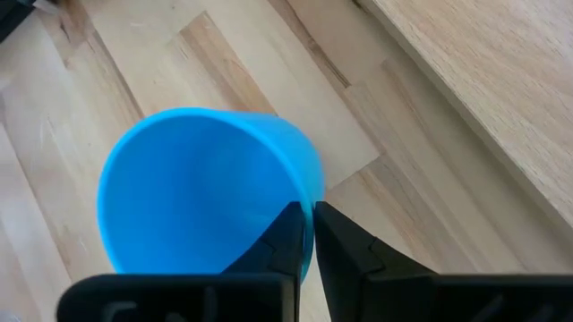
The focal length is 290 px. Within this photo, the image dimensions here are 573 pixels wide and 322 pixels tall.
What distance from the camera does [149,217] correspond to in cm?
13.3

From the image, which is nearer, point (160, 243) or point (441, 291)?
point (441, 291)

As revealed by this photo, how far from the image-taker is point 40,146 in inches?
10.82

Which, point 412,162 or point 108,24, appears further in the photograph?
point 108,24

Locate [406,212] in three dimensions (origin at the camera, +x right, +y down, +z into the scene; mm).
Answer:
(80, 33, 189)

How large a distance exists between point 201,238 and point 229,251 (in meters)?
0.017

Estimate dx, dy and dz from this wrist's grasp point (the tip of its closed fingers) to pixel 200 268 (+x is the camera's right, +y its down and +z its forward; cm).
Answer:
(-5.1, 3.3, 3.0)

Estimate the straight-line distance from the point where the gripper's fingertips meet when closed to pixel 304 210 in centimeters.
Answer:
1.4

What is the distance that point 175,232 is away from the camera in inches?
5.66

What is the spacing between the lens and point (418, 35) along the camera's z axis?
0.499 ft

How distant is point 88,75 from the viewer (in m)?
0.265

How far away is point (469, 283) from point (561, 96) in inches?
5.92

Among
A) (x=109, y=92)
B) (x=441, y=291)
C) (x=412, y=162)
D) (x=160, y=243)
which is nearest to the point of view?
(x=441, y=291)

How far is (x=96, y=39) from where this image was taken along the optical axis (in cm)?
26.5

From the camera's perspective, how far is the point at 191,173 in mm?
157

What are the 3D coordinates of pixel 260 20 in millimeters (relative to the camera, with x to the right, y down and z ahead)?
(-18, -110, 224)

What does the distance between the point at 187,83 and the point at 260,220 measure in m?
0.133

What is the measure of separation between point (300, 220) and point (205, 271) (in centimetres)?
7.4

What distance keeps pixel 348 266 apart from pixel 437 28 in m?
0.139

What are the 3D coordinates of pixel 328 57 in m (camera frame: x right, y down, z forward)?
(0.031, -0.075, 0.209)

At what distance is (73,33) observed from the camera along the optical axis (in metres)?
0.272

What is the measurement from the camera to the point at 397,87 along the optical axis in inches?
7.69

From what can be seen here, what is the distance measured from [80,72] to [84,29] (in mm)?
41

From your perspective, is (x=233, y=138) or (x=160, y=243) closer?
(x=160, y=243)

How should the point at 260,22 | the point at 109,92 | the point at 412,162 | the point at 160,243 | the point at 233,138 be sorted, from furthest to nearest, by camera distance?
the point at 109,92 → the point at 260,22 → the point at 412,162 → the point at 233,138 → the point at 160,243

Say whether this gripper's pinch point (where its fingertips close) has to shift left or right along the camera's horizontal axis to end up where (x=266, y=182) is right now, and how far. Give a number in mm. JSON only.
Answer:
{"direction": "left", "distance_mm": 22}

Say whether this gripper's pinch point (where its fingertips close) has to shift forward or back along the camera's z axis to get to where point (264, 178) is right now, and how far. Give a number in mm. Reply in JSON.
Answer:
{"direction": "forward", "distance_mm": 68}
